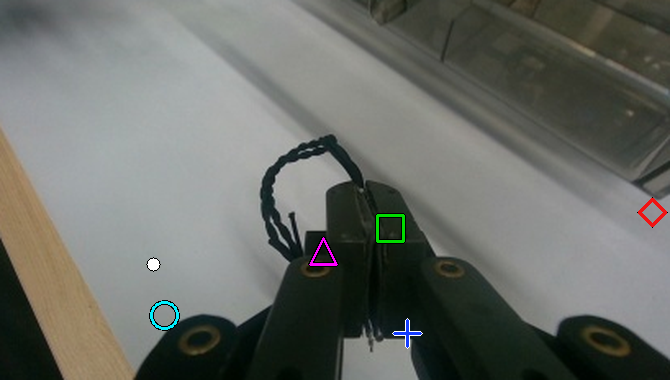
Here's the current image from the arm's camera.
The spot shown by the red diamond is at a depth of 173 mm.
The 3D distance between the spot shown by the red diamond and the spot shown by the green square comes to 167 mm.
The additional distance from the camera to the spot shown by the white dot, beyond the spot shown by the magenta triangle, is 84 mm.
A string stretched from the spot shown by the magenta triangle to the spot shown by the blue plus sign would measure 26 mm.
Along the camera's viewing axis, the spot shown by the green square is 83 mm out.
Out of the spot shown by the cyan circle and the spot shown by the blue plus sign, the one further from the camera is the spot shown by the cyan circle.
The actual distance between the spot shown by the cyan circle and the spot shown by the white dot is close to 26 mm.
